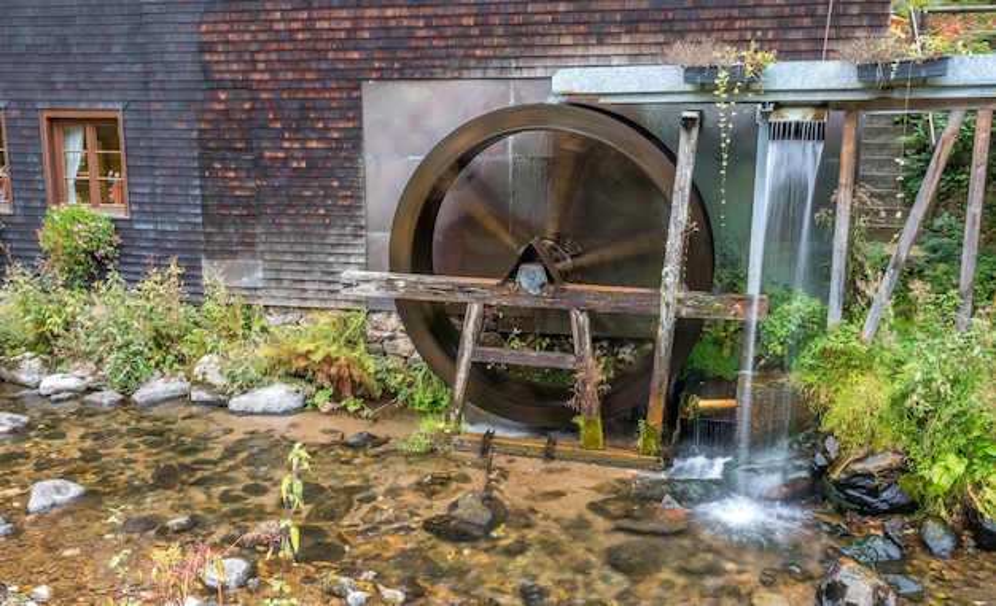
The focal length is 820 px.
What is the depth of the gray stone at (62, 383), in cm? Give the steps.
Edge pixels: (37, 389), (87, 383)
Physical size ≈ 42.2 cm
Apparent size = √((87 - 37)² + (389 - 383)²) = 50 px
Depth = focal length × physical size / apparent size = 820 × 42.2 / 50 = 692.1 cm
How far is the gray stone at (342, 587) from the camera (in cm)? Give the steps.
Edge pixels: (322, 582), (358, 590)
Physical size ≈ 17.6 cm
Apparent size = √((358 - 322)² + (590 - 582)²) = 37 px
Depth = focal length × physical size / apparent size = 820 × 17.6 / 37 = 390.1 cm
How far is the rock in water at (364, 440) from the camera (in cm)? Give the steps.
Edge pixels: (342, 442), (386, 439)
Physical size ≈ 31.3 cm
Apparent size = √((386 - 342)² + (442 - 439)²) = 44 px
Depth = focal length × physical size / apparent size = 820 × 31.3 / 44 = 583.3 cm
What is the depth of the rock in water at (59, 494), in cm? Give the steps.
Edge pixels: (26, 507), (85, 488)
Physical size ≈ 36.1 cm
Apparent size = √((85 - 26)² + (507 - 488)²) = 62 px
Depth = focal length × physical size / apparent size = 820 × 36.1 / 62 = 477.5 cm
